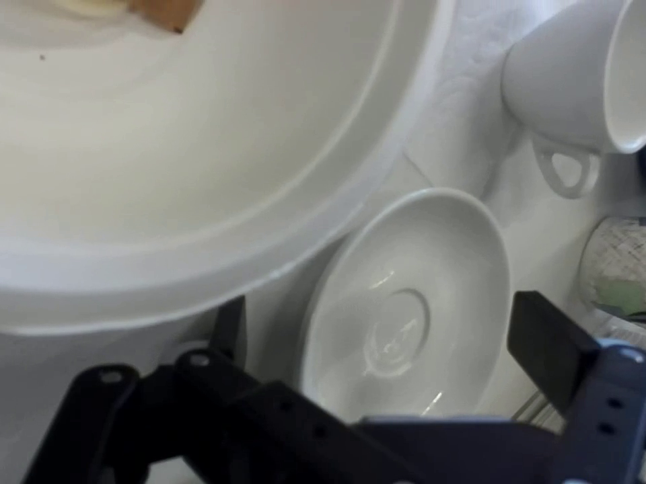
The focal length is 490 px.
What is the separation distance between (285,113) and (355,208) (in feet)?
0.112

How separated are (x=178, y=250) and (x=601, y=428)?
0.082m

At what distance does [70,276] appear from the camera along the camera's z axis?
8.0cm

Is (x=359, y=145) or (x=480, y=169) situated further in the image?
(x=480, y=169)

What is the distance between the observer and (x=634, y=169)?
0.338 meters

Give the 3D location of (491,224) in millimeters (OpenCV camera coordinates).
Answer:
(68, -7, 206)

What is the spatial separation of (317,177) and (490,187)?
0.147 metres

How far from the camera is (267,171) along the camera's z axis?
0.393 feet

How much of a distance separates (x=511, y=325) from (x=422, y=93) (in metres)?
0.083

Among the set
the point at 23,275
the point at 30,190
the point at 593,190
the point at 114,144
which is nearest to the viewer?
the point at 23,275

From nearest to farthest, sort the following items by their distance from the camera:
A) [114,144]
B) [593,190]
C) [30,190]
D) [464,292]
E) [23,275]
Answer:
[23,275]
[30,190]
[114,144]
[464,292]
[593,190]

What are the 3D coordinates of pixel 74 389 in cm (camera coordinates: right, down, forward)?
(-5.2, 3.1, 10.0)

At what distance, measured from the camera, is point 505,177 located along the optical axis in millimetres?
246

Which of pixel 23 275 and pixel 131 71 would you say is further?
pixel 131 71

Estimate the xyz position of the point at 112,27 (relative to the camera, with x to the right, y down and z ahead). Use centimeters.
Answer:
(-5.1, -5.2, 11.6)

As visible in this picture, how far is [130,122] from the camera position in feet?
0.403

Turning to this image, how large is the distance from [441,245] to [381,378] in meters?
0.061

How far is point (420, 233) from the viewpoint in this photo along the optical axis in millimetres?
201

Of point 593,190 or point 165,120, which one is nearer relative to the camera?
point 165,120

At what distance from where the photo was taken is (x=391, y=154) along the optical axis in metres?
0.122

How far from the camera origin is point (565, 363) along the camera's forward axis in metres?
0.134

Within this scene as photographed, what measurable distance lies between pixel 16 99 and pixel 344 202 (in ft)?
0.254

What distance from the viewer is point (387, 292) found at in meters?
0.202
